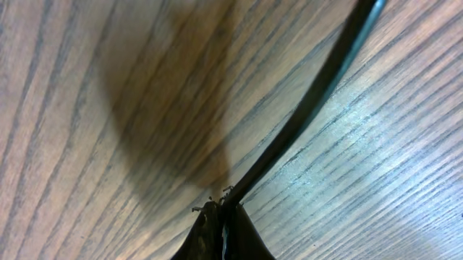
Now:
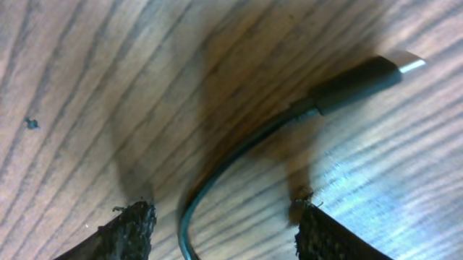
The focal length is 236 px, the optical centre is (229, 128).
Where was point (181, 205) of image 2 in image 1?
out of view
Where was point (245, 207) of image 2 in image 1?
out of view
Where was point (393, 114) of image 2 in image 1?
out of view
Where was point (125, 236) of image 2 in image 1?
on the gripper
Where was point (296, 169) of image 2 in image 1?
out of view
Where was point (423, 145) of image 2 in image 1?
out of view
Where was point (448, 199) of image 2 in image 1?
out of view
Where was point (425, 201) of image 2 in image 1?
out of view
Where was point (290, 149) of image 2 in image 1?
out of view
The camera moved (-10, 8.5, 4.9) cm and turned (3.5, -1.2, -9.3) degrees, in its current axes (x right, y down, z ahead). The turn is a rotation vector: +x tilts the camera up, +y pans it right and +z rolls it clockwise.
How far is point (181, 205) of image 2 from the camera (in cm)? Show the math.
Same point in image 1: out of view, so can't triangulate
Depth ≈ 10.1 cm
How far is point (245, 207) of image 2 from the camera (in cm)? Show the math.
Same point in image 1: out of view, so can't triangulate
Depth ≈ 9.9 cm
